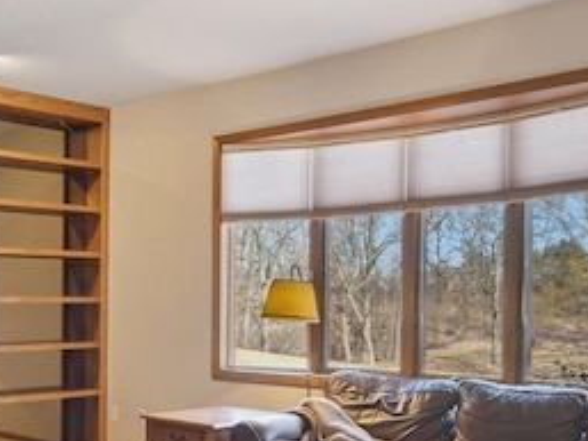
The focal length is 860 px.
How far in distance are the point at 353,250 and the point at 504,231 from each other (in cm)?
99

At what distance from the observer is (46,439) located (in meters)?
7.12

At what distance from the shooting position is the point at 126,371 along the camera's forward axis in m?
6.63

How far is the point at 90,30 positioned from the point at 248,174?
154 cm

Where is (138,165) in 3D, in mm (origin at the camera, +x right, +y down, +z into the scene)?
(-1225, -426, 6730)

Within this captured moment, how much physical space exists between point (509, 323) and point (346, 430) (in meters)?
1.12

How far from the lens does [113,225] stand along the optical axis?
6.87 metres

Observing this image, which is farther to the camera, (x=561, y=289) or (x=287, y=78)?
(x=287, y=78)

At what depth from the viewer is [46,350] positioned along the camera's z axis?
6565mm

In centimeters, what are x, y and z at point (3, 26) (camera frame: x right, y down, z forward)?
(-167, -111, 492)

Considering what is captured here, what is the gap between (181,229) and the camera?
20.9ft

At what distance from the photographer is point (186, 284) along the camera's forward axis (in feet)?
20.7

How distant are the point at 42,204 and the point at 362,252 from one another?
250 centimetres

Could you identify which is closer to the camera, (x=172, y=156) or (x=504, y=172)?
(x=504, y=172)

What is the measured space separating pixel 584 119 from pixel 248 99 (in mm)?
2273

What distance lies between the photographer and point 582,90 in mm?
4701

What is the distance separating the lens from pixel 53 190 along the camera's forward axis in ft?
23.7

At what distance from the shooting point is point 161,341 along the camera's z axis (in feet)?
21.1

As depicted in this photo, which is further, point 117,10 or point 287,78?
point 287,78

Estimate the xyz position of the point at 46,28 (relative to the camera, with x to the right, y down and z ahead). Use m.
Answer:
(-1.43, -1.10, 4.98)

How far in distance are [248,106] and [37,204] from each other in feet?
5.75
